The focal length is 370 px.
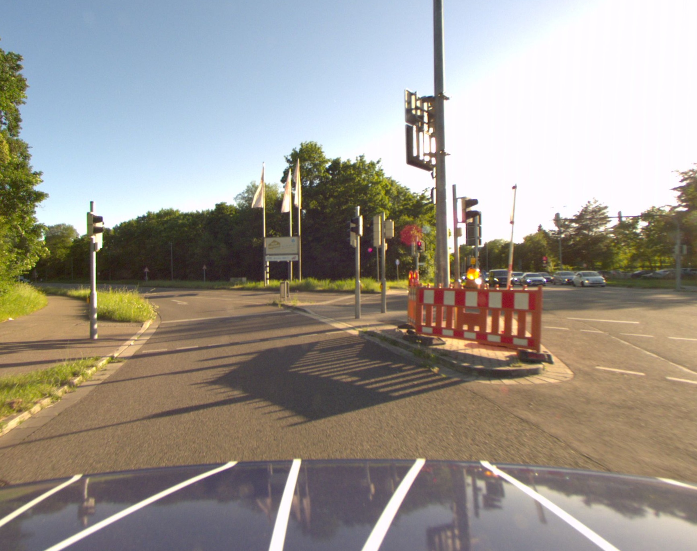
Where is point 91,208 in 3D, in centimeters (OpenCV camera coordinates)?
(-649, -169, 837)

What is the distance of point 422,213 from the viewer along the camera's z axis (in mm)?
53252

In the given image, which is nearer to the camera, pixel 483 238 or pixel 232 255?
pixel 483 238

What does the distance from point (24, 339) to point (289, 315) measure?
8.14 meters

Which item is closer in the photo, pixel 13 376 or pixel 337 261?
pixel 13 376

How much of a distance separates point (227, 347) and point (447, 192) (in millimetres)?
7674

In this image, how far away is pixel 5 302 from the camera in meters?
13.9

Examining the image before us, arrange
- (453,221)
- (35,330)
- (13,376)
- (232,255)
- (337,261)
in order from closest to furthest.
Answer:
(13,376), (453,221), (35,330), (337,261), (232,255)

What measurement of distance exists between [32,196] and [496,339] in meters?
30.5

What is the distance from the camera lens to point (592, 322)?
11.9m

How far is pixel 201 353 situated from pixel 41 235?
27583mm

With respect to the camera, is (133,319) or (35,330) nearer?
(35,330)

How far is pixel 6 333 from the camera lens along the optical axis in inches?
367

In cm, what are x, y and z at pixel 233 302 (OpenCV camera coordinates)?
(-679, 158, 2047)

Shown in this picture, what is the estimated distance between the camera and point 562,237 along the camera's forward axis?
257 ft

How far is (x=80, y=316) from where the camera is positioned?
14.8 meters

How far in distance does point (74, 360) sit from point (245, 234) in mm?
54291

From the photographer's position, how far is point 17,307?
14.1 meters

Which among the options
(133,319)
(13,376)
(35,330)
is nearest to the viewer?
(13,376)

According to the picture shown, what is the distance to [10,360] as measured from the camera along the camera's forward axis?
659 cm

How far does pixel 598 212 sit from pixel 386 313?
251 feet

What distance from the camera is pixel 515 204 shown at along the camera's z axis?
704 centimetres

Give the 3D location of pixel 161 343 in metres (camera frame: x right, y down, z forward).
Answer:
(-4.89, 1.76, 8.84)
